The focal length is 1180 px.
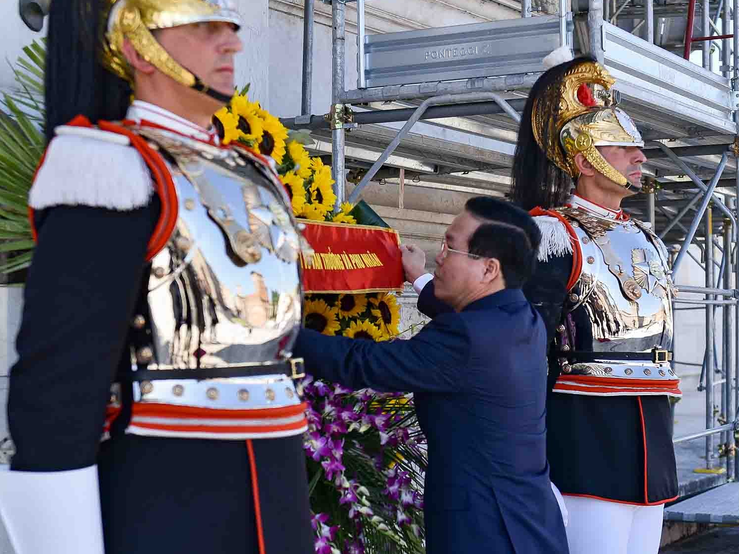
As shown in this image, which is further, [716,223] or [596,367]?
[716,223]

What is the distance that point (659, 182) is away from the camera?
21.2ft

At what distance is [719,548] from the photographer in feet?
21.7

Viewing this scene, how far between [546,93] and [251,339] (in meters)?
1.78

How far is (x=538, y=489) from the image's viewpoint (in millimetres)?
2604

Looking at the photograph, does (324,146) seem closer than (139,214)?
No

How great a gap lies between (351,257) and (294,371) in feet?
2.86

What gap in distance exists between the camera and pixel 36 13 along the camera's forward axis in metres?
3.92

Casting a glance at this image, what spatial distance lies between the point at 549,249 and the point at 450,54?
1259 millimetres

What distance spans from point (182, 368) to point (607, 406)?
1.65 meters

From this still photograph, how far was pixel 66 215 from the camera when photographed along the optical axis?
166cm

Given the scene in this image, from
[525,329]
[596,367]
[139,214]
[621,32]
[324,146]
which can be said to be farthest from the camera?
[324,146]

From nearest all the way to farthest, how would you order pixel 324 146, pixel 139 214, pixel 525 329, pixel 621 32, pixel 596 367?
pixel 139 214
pixel 525 329
pixel 596 367
pixel 621 32
pixel 324 146

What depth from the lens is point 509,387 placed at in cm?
253

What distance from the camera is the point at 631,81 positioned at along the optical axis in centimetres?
403

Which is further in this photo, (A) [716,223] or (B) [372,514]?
(A) [716,223]

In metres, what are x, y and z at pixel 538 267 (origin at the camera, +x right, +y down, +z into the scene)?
(0.44, -0.02, 3.05)

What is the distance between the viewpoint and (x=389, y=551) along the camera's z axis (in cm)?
282

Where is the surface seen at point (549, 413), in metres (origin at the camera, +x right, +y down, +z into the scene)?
(0.49, 0.37, 3.16)

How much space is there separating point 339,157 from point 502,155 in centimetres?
160

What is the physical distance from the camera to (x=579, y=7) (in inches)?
373

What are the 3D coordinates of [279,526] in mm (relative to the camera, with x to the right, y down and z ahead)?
(-138, 382, 1806)

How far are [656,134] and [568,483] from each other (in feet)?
7.89
